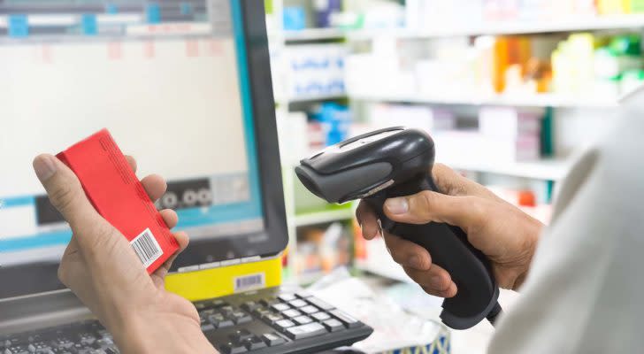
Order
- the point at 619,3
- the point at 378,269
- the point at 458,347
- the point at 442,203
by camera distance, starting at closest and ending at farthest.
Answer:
1. the point at 442,203
2. the point at 458,347
3. the point at 619,3
4. the point at 378,269

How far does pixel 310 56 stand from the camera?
13.5ft

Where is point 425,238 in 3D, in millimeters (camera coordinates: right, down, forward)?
(122, 72, 879)

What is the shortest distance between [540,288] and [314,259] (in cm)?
394

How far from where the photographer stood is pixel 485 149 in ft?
11.4

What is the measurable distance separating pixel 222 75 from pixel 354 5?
134 inches

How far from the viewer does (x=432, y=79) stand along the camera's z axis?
3.78 metres

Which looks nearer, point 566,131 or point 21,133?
point 21,133

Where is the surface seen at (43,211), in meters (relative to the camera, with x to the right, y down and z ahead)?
(-0.33, 0.04, 0.88)

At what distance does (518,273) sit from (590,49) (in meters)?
2.18

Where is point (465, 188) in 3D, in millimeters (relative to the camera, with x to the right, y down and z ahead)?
(191, 15, 996)

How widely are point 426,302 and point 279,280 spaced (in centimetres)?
273

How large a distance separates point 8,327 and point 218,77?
0.39 metres

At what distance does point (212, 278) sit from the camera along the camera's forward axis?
971mm

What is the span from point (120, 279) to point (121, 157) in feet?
0.42

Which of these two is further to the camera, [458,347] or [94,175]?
[458,347]

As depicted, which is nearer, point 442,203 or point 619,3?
point 442,203

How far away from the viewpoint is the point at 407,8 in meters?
3.89

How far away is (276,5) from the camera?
394cm

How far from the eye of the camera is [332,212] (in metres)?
4.40

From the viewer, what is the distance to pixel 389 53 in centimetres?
400

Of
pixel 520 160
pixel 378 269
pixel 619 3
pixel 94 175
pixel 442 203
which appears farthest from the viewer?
pixel 378 269

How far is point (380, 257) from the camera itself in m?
4.21
